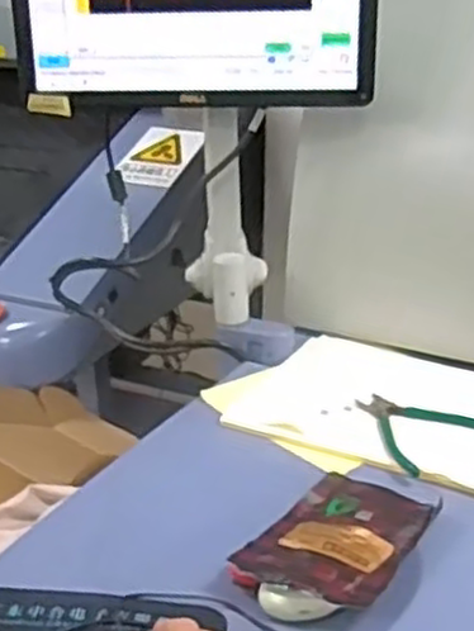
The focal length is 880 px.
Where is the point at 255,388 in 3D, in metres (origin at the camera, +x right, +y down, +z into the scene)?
(0.020, 0.078, 0.934)

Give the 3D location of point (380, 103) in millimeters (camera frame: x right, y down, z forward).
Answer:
(154, -227, 948)

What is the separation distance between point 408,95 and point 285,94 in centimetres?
13.2

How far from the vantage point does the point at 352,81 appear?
89.0cm

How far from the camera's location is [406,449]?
816 millimetres

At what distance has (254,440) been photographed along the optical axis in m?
0.837

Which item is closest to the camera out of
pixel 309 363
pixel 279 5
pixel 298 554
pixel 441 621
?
pixel 441 621

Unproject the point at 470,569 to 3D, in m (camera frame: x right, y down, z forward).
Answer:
(0.178, 0.194, 0.666)

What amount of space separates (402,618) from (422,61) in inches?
22.58

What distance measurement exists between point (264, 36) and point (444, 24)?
0.189 meters

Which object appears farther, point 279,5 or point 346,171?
point 346,171

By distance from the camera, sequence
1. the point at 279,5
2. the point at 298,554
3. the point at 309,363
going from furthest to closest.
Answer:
the point at 309,363 > the point at 279,5 > the point at 298,554

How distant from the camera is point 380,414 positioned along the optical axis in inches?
34.25

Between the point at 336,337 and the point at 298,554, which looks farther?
the point at 336,337

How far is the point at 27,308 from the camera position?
1.580 m

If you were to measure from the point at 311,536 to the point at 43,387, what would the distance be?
3.010 feet

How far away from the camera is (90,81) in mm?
931

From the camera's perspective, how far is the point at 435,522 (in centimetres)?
71.8

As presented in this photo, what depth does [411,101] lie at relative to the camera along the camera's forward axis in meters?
0.933

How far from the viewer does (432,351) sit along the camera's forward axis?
97.8 centimetres

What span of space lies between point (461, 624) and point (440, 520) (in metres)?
0.119

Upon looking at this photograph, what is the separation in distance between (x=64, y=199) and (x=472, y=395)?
3.444 feet

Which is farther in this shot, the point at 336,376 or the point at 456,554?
the point at 336,376
